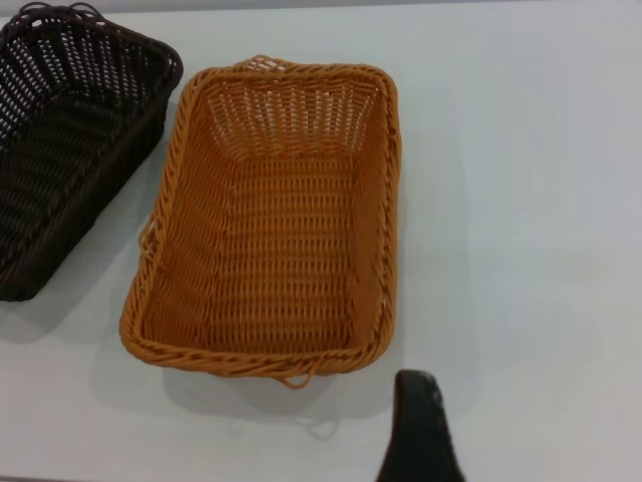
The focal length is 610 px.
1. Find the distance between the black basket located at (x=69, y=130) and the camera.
It's roughly 62.9 cm from the lens.
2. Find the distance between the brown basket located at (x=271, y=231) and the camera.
It's roughly 54.7 cm from the lens.
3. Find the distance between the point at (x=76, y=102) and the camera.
It's roughly 64.7 cm from the lens.
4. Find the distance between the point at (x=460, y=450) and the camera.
It's roughly 9.4 cm from the lens.
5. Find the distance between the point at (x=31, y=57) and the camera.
It's roughly 63.3 cm from the lens.
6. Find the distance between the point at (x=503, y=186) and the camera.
It's roughly 55.1 cm from the lens.
